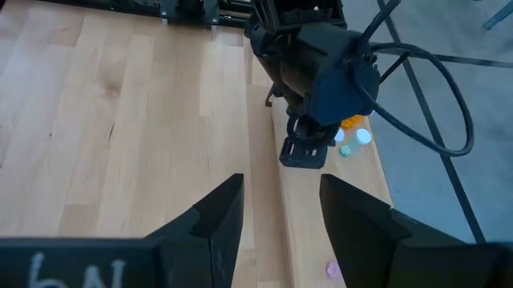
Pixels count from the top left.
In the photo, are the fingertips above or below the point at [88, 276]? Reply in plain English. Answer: The fingertips appear above the point at [88, 276] in the photo.
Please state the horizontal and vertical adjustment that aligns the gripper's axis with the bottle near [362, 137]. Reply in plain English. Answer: To center the bottle near [362, 137] on the tool axis, the gripper moves 6.4 in right and 3.4 in down.
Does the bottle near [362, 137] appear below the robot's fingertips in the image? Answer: No.
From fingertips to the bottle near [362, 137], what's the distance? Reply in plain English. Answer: The Euclidean distance from the gripper fingertips to the bottle near [362, 137] is 13.7 in.
